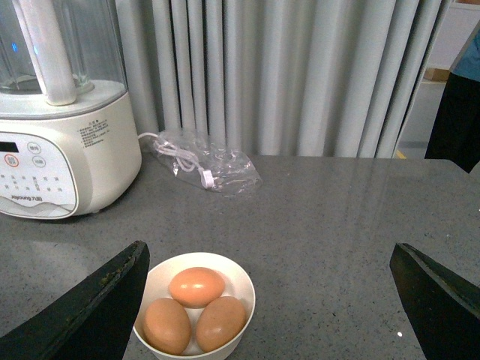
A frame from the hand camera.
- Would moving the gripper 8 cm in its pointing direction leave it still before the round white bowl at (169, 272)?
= Yes
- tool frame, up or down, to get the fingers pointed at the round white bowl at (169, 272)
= Down
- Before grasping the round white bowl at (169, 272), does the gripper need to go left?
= Yes
